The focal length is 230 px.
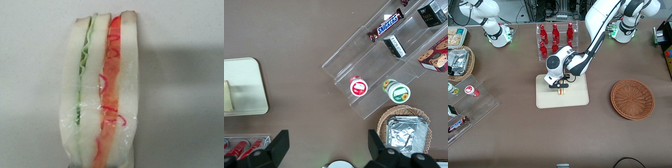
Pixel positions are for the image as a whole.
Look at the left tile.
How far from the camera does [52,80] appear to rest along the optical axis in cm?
20.4

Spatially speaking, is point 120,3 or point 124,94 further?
point 120,3

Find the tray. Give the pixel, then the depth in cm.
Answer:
(221, 27), 17.7 cm

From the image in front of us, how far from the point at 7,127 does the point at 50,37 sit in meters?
0.10

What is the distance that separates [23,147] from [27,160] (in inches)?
0.58

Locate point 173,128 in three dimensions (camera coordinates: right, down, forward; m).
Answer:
(0.055, 0.039, 0.207)

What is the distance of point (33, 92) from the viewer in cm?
20.9

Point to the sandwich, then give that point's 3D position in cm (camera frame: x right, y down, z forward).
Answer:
(101,94), at (-0.6, 0.6, 13.9)

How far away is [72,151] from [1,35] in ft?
0.41

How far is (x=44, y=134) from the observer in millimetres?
222

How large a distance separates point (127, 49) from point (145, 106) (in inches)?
2.66

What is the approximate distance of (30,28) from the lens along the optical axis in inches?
7.55

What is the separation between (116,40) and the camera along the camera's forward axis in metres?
0.16

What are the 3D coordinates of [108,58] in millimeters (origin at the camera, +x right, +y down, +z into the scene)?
(-2, -17, 152)

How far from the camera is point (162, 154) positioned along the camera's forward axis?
8.50 inches

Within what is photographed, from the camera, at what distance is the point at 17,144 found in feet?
0.75

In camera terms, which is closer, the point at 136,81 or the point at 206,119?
the point at 136,81

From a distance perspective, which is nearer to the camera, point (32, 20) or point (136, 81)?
point (136, 81)

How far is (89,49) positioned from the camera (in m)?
0.16
